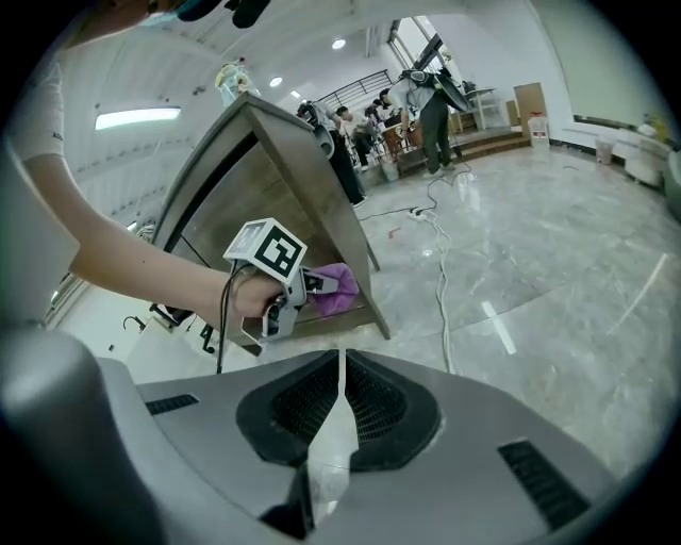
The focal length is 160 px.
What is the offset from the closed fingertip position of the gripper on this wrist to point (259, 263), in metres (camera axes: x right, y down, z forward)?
(-0.089, -0.062, 0.065)

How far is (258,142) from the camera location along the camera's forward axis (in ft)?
0.71

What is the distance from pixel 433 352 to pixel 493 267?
445mm

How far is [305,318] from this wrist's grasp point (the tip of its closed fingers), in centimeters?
43.9

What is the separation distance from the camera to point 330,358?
9.3 cm

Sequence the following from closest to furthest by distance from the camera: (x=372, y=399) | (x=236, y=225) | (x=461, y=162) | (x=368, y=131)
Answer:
(x=372, y=399) → (x=236, y=225) → (x=461, y=162) → (x=368, y=131)

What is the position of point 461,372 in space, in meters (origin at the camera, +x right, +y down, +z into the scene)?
(0.343, 0.293, 0.359)

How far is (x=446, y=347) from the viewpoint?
43.3 cm

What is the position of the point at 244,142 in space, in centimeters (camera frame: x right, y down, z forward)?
(-17.5, -22.9, 21.3)

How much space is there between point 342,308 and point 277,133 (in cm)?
37.3

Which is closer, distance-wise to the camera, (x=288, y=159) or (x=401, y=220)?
(x=288, y=159)

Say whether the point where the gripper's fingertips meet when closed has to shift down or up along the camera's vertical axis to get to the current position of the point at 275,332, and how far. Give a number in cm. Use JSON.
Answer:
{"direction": "down", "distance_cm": 3.5}

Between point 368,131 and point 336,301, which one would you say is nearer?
point 336,301

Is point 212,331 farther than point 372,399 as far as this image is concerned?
Yes

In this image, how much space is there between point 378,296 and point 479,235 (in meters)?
0.63

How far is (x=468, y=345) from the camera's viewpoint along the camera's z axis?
1.311 feet

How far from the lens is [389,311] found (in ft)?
2.14

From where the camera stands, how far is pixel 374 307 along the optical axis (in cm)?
46.6

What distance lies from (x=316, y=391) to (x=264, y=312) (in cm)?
16.4

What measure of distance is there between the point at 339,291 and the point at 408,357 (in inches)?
14.36

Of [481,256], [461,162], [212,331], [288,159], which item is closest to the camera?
[288,159]

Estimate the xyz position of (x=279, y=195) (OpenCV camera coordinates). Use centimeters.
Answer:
(-12.1, -14.4, 27.7)

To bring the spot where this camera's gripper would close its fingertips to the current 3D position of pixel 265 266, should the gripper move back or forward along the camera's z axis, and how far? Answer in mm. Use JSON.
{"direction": "forward", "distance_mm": 71}

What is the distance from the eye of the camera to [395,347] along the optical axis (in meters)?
0.53

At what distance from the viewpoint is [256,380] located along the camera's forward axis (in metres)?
0.06

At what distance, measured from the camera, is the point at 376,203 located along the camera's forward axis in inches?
70.57

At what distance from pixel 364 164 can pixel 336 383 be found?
123.03 inches
